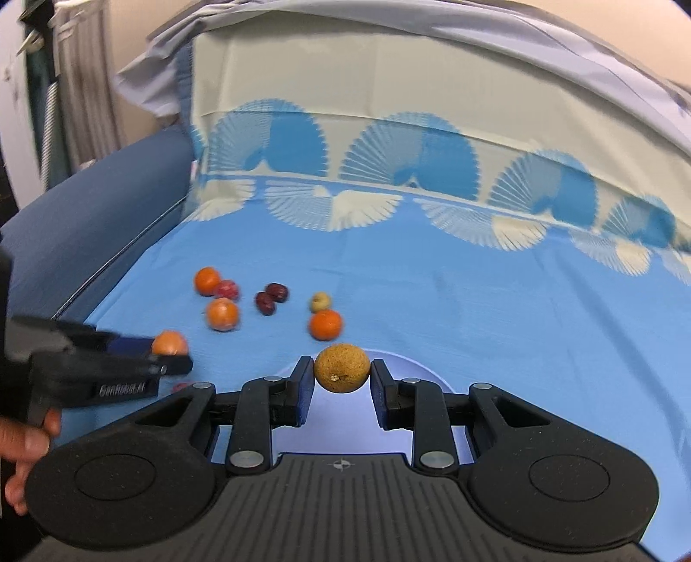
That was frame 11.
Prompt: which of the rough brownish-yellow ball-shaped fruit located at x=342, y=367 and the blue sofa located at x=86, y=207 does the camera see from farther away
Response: the blue sofa

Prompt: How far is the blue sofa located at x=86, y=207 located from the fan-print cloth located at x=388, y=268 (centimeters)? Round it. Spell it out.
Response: forty-seven centimetres

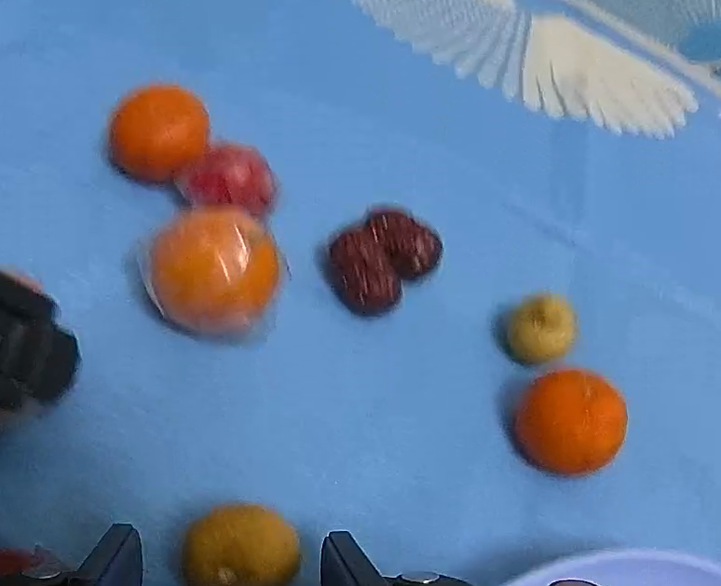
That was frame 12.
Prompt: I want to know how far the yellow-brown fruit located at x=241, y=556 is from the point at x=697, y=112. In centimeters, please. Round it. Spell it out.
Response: forty-four centimetres

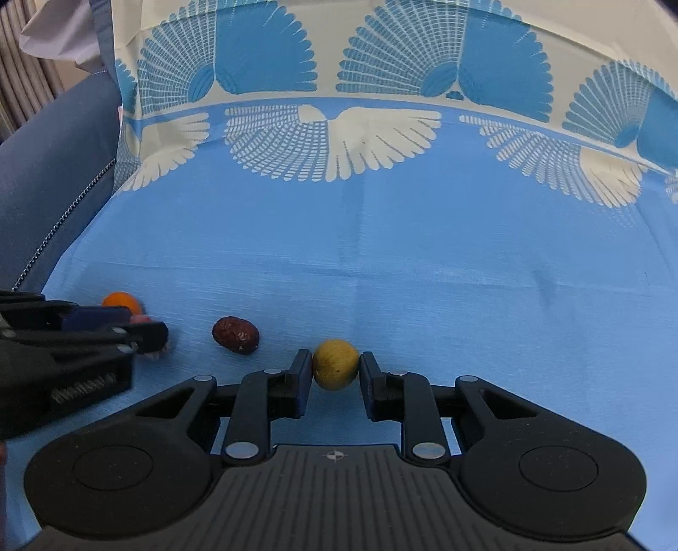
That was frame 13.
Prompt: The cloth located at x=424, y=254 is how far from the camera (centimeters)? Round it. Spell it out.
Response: twenty-two centimetres

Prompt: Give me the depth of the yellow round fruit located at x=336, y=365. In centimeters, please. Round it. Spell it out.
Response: thirteen centimetres

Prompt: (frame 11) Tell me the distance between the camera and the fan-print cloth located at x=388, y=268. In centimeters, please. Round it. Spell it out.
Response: forty-six centimetres

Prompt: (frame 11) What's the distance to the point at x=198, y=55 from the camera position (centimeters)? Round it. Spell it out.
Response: fifty-two centimetres

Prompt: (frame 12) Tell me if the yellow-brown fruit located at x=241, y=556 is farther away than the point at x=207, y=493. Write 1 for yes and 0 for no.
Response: 0

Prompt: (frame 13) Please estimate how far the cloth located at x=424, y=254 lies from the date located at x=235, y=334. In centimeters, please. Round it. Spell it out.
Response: fourteen centimetres

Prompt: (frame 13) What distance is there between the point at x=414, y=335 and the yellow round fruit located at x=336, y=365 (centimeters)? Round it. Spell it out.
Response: seven centimetres

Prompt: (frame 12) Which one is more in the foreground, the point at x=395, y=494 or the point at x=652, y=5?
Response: the point at x=395, y=494

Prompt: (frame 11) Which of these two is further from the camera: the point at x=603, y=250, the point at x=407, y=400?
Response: the point at x=603, y=250

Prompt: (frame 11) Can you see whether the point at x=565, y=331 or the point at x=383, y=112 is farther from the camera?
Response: the point at x=383, y=112

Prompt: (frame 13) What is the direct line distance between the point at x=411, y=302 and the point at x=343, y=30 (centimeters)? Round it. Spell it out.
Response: thirty-two centimetres

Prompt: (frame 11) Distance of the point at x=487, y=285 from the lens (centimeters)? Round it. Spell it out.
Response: forty-three centimetres

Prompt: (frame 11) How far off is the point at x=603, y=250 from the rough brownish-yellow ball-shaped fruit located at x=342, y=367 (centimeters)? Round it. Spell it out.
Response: sixty-five centimetres

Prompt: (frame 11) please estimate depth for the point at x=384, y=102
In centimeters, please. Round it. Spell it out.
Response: fifty-three centimetres

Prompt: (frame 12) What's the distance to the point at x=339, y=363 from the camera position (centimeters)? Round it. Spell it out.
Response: twenty-three centimetres

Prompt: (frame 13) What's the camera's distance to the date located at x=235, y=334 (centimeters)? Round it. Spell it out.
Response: nineteen centimetres

